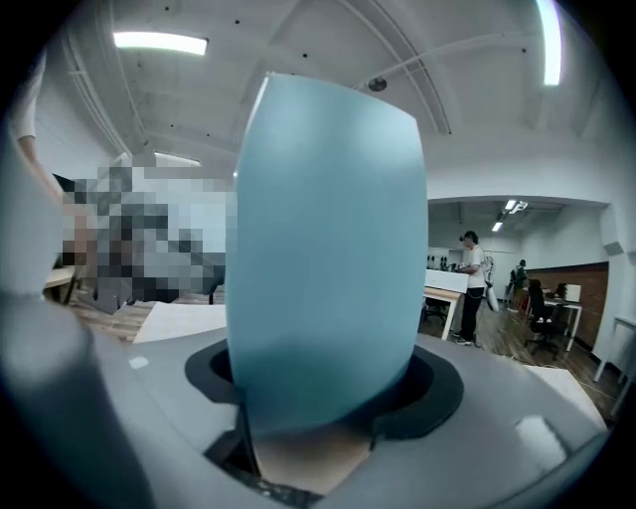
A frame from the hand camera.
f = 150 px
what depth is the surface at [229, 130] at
270.6 cm.
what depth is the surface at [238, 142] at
314.6 cm.
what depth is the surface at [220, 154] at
345.6 cm.
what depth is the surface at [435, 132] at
183.1 cm.
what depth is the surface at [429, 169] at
200.3 cm.
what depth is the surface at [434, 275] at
180.7 cm.
